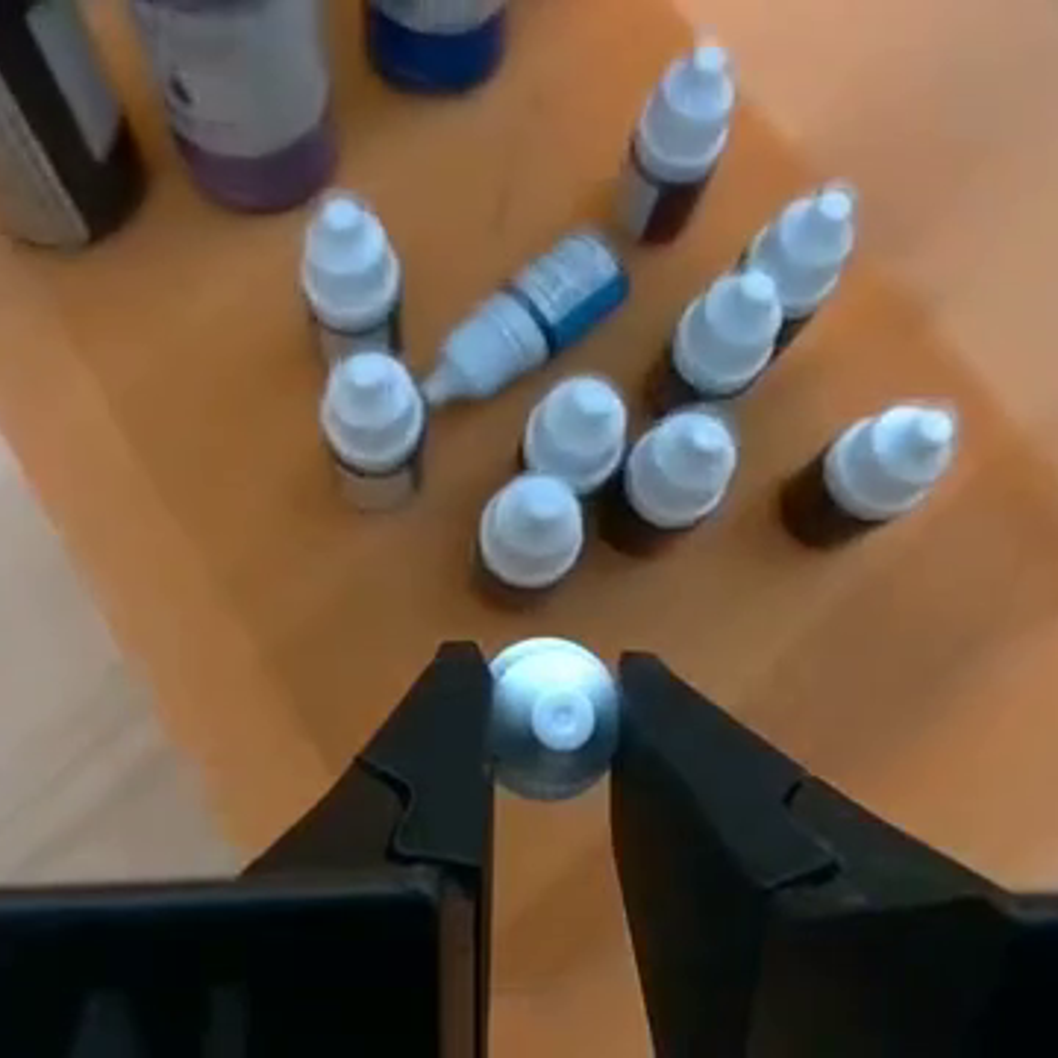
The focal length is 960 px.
Q1. Before I do anything, I need to know how wide the bottle at pixel (865, 483) is.
A1. 0.018 m

Q2. How wide is the white cap at pixel (571, 442), for grasping purposes?
A2. 0.017 m

Q3. What's the camera's distance to the bottle at pixel (865, 483)?
A3. 0.171 m

